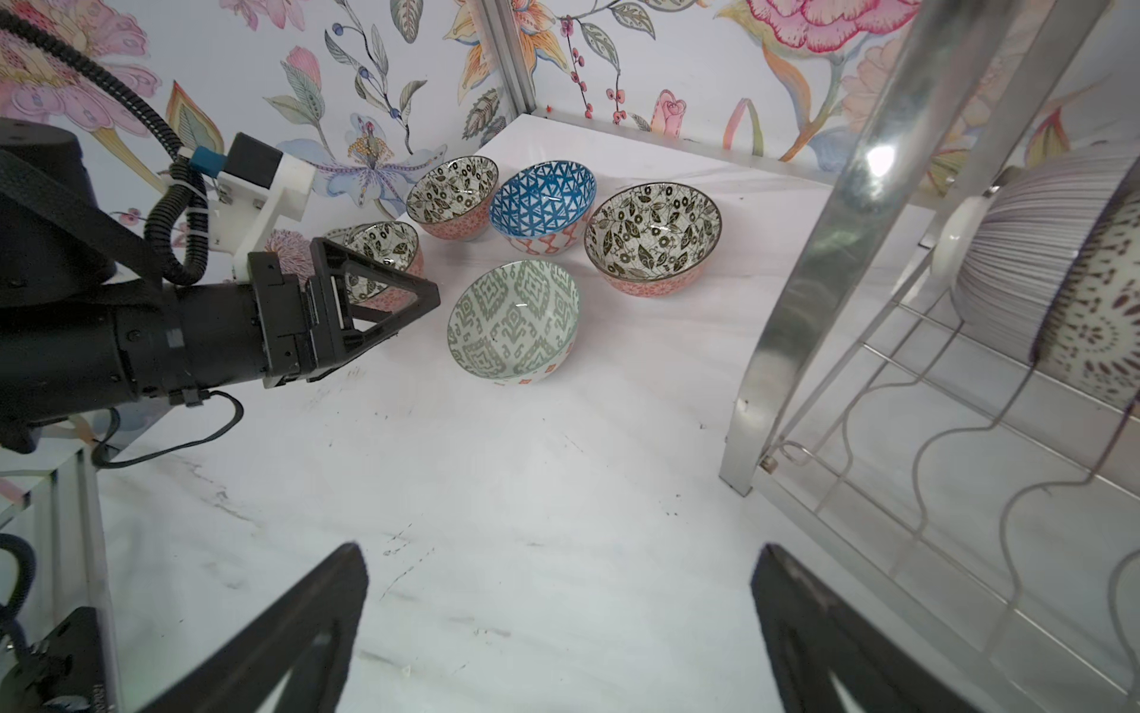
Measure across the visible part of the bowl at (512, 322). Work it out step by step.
Physical size ≈ 11.4 cm
Edges: (448, 322), (577, 322)
Apparent size = 577 - 448 = 129 px
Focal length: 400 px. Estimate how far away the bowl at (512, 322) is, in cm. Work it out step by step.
Depth = focal length · physical size / apparent size = 400 · 11.4 / 129 = 35.3 cm
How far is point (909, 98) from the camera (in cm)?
11.4
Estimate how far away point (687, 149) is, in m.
0.520
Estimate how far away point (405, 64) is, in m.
0.554
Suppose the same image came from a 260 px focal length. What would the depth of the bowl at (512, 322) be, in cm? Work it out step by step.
Depth = focal length · physical size / apparent size = 260 · 11.4 / 129 = 23.0 cm
